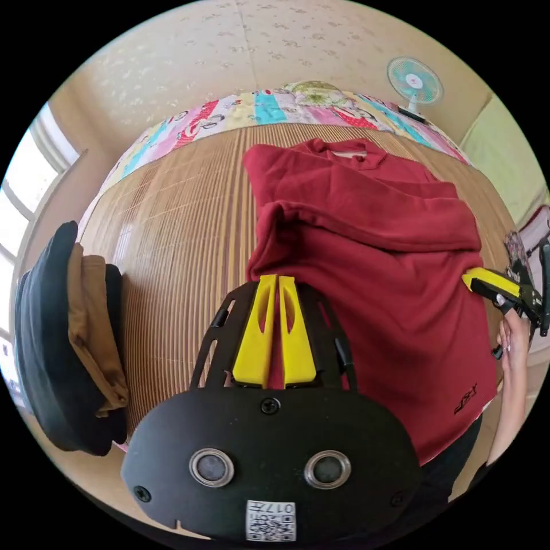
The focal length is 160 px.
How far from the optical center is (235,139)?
0.391 metres

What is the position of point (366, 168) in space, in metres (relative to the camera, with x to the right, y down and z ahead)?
(0.214, -0.270, 0.296)

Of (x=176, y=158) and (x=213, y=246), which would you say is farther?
(x=176, y=158)

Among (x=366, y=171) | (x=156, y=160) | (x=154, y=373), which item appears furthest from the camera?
(x=156, y=160)

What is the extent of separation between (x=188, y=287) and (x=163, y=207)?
0.248 metres

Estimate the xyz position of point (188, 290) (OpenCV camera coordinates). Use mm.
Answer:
(-148, 17, 243)

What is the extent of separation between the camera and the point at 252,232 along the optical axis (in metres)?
0.271

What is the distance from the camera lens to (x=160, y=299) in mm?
241

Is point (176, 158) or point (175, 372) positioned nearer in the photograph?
point (175, 372)

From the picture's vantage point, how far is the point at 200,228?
283 mm

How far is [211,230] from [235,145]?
33.0 centimetres

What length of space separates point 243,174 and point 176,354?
39.2 cm

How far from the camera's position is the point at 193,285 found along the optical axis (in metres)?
0.245

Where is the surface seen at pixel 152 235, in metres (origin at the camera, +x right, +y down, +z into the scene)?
(-0.282, -0.101, 0.291)

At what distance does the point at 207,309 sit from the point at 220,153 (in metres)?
0.438

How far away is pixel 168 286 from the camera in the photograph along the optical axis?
0.248 meters

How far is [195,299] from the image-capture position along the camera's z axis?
23.7cm

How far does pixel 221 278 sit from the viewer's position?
0.803ft

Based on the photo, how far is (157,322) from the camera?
0.751 feet

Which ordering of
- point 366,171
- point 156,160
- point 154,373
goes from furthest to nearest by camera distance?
1. point 156,160
2. point 366,171
3. point 154,373

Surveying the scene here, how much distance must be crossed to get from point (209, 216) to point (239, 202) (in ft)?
0.218

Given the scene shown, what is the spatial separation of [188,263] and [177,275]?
2.8 centimetres
